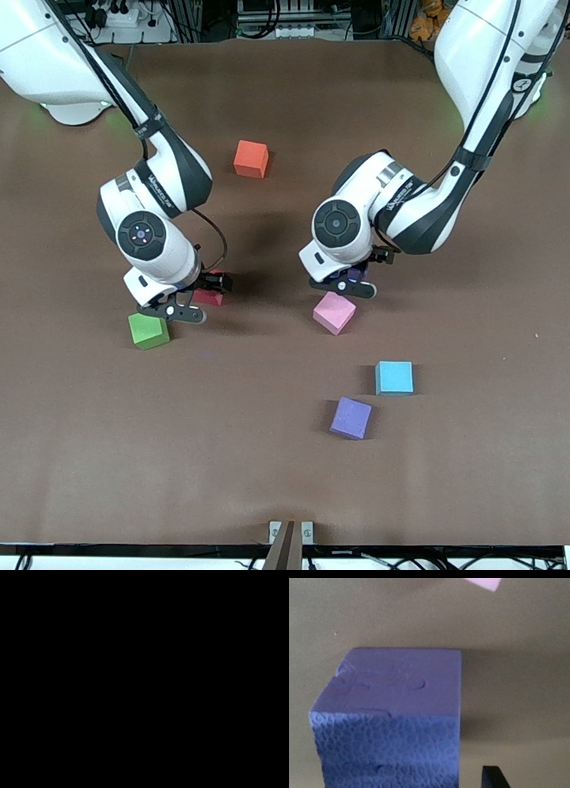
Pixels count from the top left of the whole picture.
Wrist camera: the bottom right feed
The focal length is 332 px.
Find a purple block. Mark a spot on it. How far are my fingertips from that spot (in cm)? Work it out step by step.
Where the fingertips would meet: at (384, 782), depth ≈ 16.4 cm
Purple block: at (390, 734), depth ≈ 12.3 cm
Forward = object depth - fingertip depth = 12.3 - 16.4 = -4.1 cm
Right of the fingertips ≈ 0.5 cm
Down from the fingertips ≈ -3.3 cm
Total distance = √(forward² + right² + down²) = √((-4.1)² + 0.5² + (-3.3)²) = 5.3 cm
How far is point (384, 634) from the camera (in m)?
0.171
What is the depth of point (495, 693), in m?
0.178
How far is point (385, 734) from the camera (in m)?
0.123
